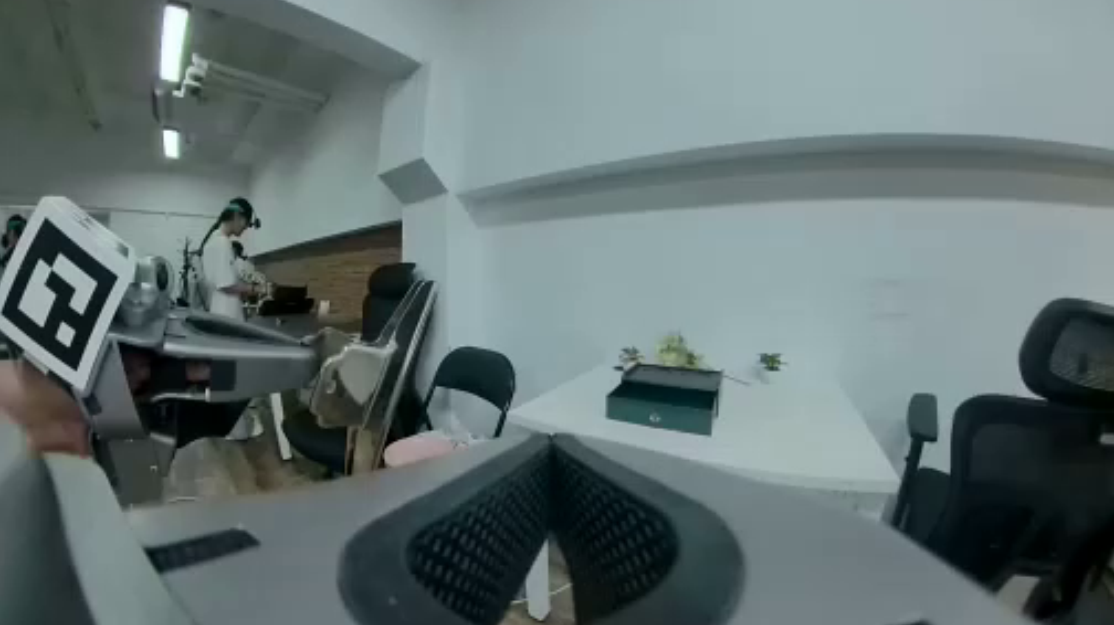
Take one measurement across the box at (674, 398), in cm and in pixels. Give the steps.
Actual size ~ 25.3 cm
Edge pixels: (612, 390), (717, 404)
Size in the image = sqrt((717 - 612)**2 + (404 - 390)**2) = 106 px
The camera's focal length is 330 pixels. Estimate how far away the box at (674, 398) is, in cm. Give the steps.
Distance from the camera = focal length * actual size / size in the image = 330 * 25.3 / 106 = 78.8 cm
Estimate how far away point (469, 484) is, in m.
0.076
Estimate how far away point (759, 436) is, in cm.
57.7
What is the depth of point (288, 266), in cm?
330.3
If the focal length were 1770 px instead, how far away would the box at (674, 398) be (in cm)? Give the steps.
Distance from the camera = focal length * actual size / size in the image = 1770 * 25.3 / 106 = 422.5 cm
